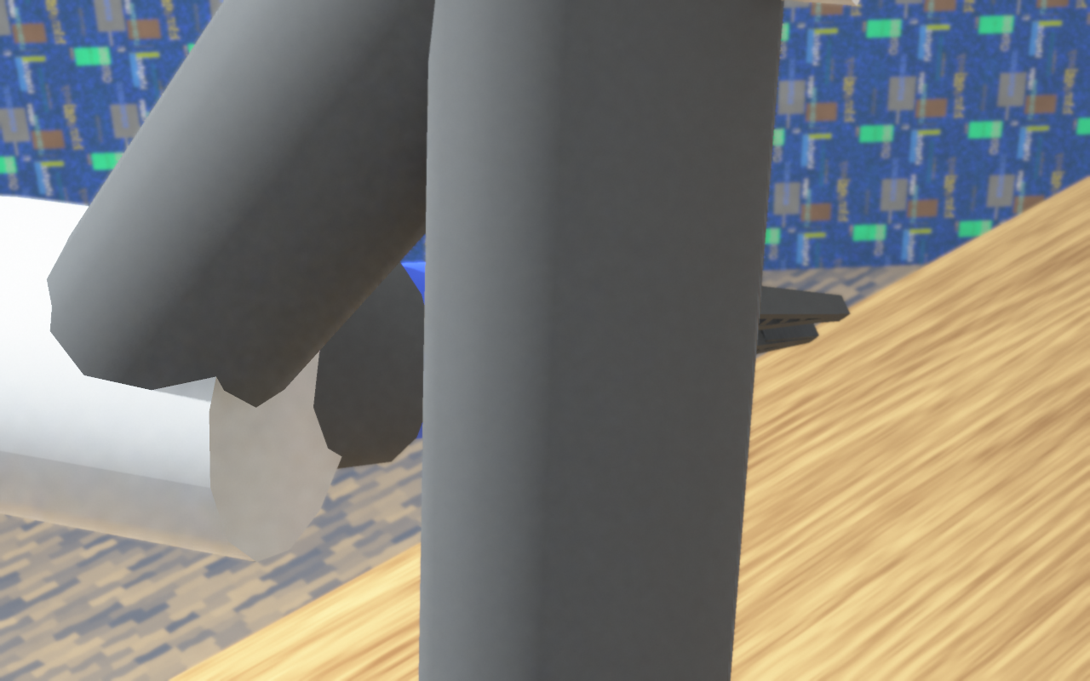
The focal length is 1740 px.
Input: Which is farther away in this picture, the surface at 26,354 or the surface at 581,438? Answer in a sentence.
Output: My answer is the surface at 26,354.
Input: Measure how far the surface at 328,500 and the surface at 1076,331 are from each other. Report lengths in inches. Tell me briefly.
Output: Estimated: 62.5 inches.
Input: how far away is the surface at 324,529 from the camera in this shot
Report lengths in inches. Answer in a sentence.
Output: I'd estimate 98.2 inches.
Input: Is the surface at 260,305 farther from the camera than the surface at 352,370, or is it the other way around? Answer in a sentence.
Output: The surface at 352,370 is further.
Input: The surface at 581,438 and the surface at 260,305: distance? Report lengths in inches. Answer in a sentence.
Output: It comes to 3.7 inches.
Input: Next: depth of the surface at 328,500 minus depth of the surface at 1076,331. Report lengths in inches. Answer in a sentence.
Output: It's 55.9 inches deeper.
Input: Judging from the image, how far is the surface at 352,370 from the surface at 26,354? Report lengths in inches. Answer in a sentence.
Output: I get 3.2 inches.
